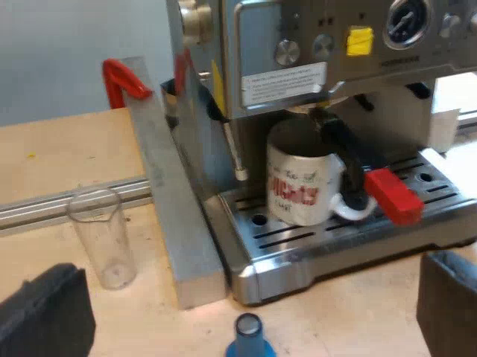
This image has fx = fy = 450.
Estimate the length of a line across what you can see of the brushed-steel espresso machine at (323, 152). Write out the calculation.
Physical size ≈ 34.4 cm
Edge pixels: (179, 152), (434, 152)
Size in the image = 434 - 179 = 255 px
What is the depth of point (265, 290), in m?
0.469
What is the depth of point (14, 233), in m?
0.571
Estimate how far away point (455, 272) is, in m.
0.099
